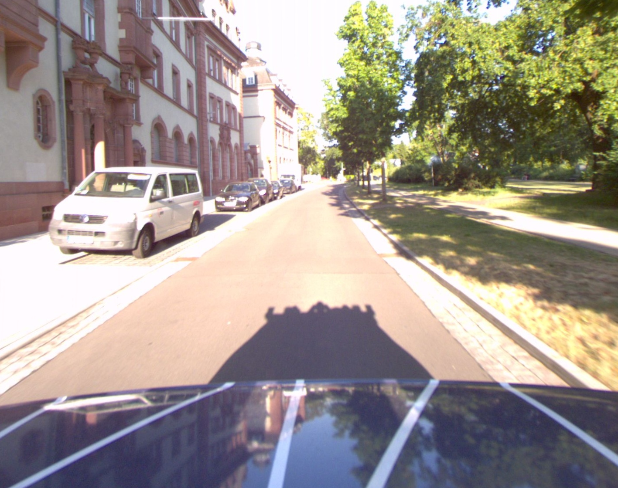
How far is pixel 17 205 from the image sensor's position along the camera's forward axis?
34.6ft

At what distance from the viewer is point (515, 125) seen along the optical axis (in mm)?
18409

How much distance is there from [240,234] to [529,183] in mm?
62502

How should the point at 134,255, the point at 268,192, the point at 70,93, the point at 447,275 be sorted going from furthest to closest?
the point at 268,192 > the point at 70,93 > the point at 447,275 > the point at 134,255

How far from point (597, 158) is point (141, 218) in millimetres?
16109

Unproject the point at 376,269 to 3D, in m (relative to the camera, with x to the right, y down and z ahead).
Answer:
(1.68, 0.60, 10.34)

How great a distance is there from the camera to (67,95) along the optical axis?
12.9m

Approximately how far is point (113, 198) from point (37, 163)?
3850 mm

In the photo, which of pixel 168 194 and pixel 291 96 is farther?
pixel 291 96

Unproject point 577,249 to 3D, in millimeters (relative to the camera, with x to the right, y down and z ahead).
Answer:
(7037, 93, 10782)

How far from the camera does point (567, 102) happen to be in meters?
11.1

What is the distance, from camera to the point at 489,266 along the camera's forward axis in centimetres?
935

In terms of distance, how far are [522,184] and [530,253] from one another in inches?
2804

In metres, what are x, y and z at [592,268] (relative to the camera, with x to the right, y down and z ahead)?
(5.96, 0.46, 8.70)

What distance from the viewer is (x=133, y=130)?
1839cm

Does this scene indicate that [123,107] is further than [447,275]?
Yes

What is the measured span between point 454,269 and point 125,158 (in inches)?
544

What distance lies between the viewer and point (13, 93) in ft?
32.9

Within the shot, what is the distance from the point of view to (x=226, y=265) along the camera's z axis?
8.39 metres

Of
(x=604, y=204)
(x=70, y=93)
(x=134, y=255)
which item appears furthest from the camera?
(x=70, y=93)

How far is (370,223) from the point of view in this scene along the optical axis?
19.0 metres

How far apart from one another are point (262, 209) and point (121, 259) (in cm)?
1329
